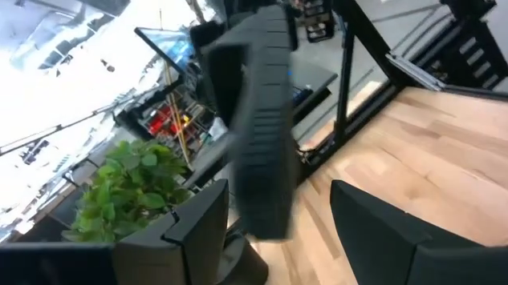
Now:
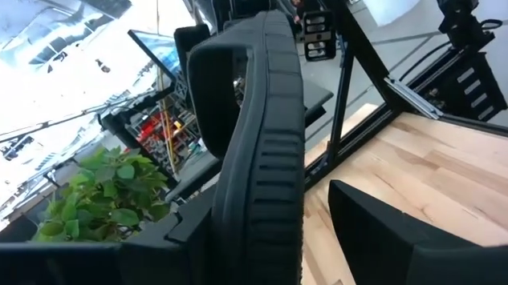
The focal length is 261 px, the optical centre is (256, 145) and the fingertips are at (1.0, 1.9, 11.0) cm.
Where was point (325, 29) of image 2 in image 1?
[324, 11]
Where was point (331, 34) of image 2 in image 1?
[329, 16]
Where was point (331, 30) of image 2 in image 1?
[330, 11]
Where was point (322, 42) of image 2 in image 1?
[322, 24]
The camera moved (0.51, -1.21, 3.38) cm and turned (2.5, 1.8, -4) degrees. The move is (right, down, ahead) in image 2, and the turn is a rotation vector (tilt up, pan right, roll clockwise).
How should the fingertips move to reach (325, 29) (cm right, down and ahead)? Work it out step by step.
Match in image 1: (324, 11)
Lens distortion: small
With the camera's turn undone = (324, 11) rotated by (-2.5, -1.8, 4) degrees = (323, 31)
Parallax in x = 323 − 325 = -2 px, too small to triangulate
Depth ≈ 30.4 cm
Right of the camera = (x − centre x) × depth ÷ focal length = (325 − 256) × 30.4 ÷ 261 = 8.0 cm
Down from the camera = (y − centre y) × depth ÷ focal length = (29 − 145) × 30.4 ÷ 261 = -13.5 cm
Offset = (right, down, depth) − fingertips = (8.0, -13.5, 30.4) − (1.0, 1.9, 11.0) = (7.0, -15.4, 19.4) cm
If I closed now, would that point be between the fingertips? no
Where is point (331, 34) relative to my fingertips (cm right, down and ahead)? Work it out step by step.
Match in image 1: (329, 16)
Lens distortion: small
With the camera's turn undone = (329, 16) rotated by (-2.5, -1.8, 4) degrees = (327, 36)
Parallax in x = 327 − 331 = -4 px, too small to triangulate
Depth ≈ 30.9 cm
Right of the camera = (x − centre x) × depth ÷ focal length = (331 − 256) × 30.9 ÷ 261 = 8.9 cm
Down from the camera = (y − centre y) × depth ÷ focal length = (34 − 145) × 30.9 ÷ 261 = -13.1 cm
Offset = (right, down, depth) − fingertips = (8.9, -13.1, 30.9) − (1.0, 1.9, 11.0) = (7.9, -15.0, 19.9) cm
If I closed now, would that point be between the fingertips? no
